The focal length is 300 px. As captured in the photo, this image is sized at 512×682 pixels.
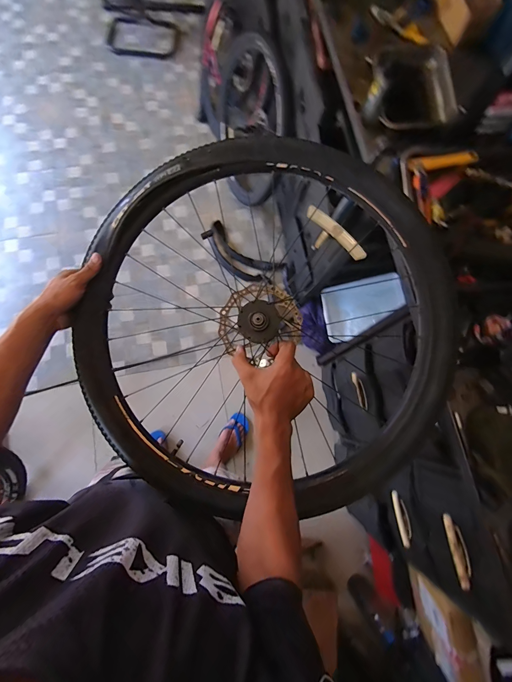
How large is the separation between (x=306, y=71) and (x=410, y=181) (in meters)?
0.75

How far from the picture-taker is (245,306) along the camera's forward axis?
19.40 inches

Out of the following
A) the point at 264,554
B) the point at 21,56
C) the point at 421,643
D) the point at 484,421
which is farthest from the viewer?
the point at 21,56

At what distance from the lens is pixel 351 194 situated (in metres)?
0.52

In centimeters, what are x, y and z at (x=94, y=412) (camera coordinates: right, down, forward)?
(-26.7, 11.8, 49.9)

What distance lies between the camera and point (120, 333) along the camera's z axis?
146.6 centimetres

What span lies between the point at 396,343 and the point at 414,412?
1.013 ft

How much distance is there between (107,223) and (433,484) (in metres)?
0.91

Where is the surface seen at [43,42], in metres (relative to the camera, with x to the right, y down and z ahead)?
(-1.308, -1.841, 1.863)

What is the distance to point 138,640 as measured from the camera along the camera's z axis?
184 mm

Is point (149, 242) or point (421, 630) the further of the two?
point (149, 242)

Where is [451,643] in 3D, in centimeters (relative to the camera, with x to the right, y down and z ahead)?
(52.8, 81.6, 81.5)

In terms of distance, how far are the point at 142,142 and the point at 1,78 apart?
91.0cm

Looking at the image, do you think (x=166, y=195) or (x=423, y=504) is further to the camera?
(x=423, y=504)

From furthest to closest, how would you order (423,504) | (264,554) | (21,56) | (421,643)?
(21,56) > (421,643) > (423,504) > (264,554)

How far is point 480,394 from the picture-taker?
61.1cm

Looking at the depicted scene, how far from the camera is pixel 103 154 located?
5.538 feet

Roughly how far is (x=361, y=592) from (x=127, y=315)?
5.135ft

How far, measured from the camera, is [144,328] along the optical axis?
4.888 feet

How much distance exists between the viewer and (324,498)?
472mm

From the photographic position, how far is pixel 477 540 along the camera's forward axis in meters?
0.59

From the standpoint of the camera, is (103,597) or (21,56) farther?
(21,56)

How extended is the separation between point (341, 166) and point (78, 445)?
4.935 ft
